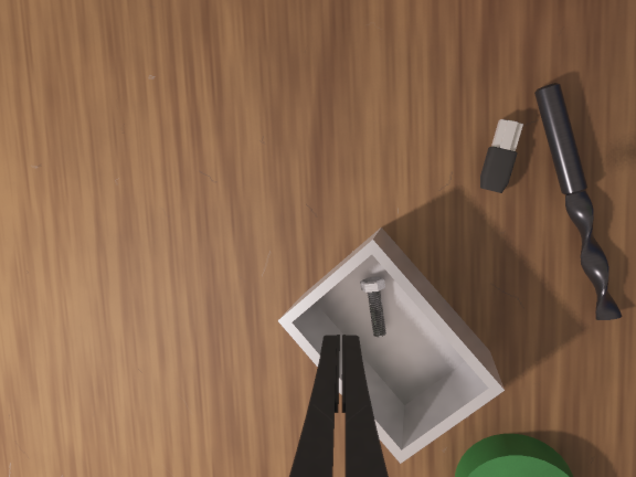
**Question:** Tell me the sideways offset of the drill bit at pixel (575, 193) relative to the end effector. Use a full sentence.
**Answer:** The side offset from the fingertips to the drill bit at pixel (575, 193) works out to 12.2 centimeters to the right.

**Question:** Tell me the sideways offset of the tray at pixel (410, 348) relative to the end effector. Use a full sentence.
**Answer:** The side offset from the fingertips to the tray at pixel (410, 348) works out to 3.9 centimeters to the right.

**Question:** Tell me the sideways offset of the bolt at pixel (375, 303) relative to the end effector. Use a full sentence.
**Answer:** The side offset from the fingertips to the bolt at pixel (375, 303) works out to 1.9 centimeters to the right.

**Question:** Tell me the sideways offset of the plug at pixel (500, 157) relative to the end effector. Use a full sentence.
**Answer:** The side offset from the fingertips to the plug at pixel (500, 157) works out to 8.4 centimeters to the right.

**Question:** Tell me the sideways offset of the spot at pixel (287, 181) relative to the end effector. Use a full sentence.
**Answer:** The side offset from the fingertips to the spot at pixel (287, 181) works out to 3.4 centimeters to the left.

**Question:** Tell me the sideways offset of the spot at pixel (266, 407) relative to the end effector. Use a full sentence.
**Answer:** The side offset from the fingertips to the spot at pixel (266, 407) works out to 5.1 centimeters to the left.

